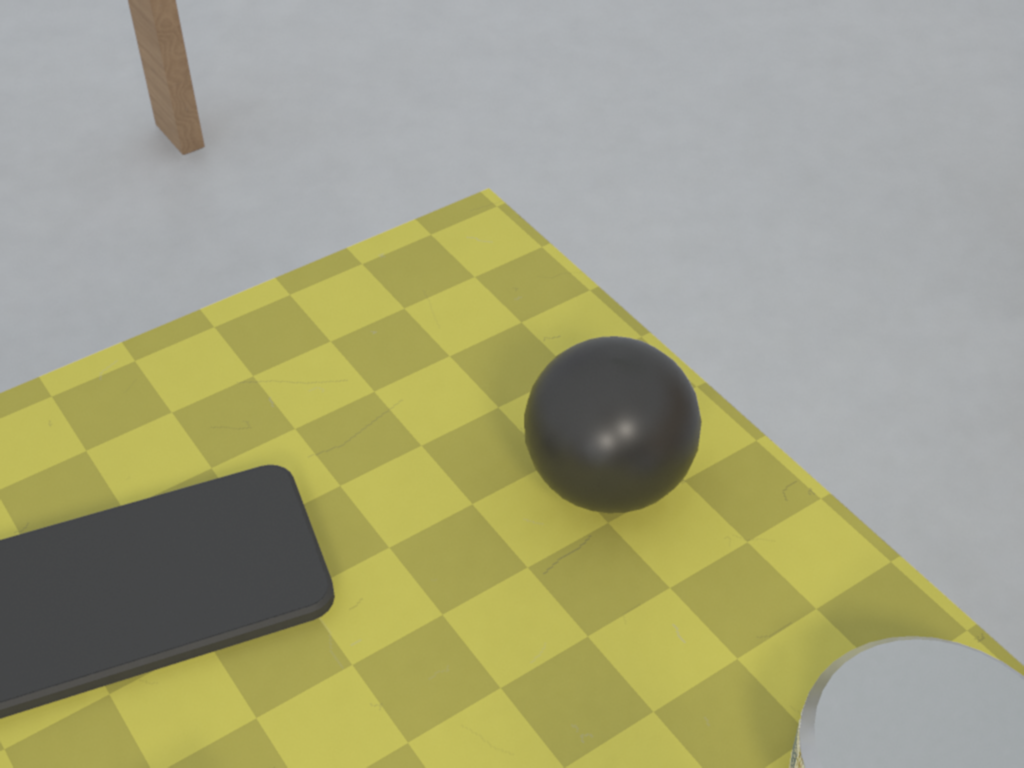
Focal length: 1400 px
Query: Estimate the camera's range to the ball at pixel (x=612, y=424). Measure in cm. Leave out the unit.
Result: 49.6
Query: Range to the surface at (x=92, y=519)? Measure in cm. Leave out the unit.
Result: 53.1
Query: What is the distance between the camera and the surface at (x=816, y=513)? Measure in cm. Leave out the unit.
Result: 54.1
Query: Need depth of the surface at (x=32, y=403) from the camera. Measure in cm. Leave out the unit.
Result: 58.7
